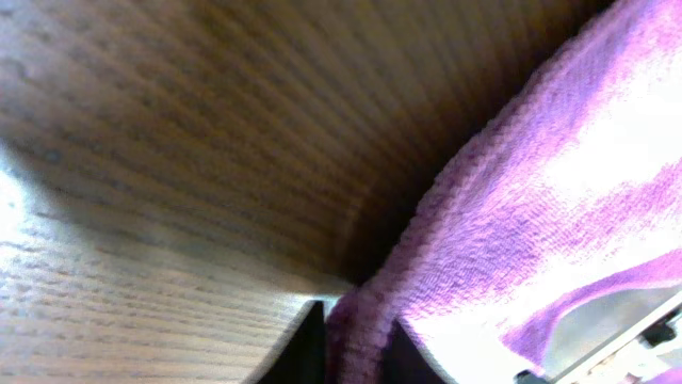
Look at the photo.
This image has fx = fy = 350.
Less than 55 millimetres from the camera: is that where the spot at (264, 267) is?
No.
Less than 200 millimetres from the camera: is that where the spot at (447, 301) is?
Yes.
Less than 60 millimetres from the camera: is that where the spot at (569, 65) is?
No.
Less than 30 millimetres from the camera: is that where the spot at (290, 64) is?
No.
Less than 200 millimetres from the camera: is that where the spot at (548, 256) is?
Yes.
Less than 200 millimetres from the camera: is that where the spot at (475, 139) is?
Yes.
